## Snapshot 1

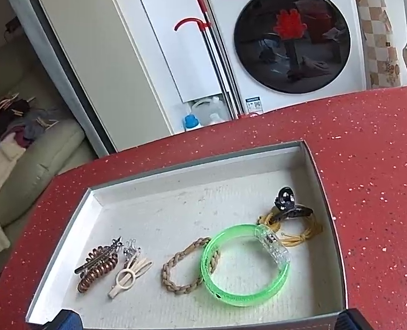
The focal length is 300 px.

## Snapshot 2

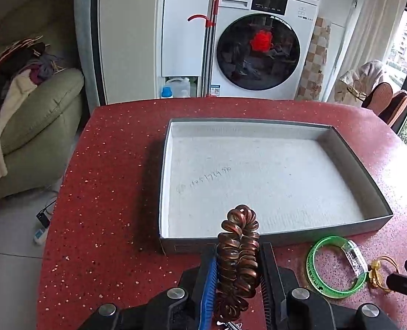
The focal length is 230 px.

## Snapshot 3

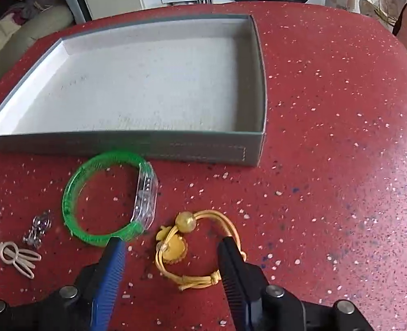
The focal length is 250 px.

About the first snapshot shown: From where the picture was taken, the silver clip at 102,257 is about 29.1 cm away.
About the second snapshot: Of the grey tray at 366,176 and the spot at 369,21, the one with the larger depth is the spot at 369,21.
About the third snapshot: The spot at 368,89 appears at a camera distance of 23.1 cm.
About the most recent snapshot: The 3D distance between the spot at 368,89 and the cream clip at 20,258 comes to 37.9 cm.
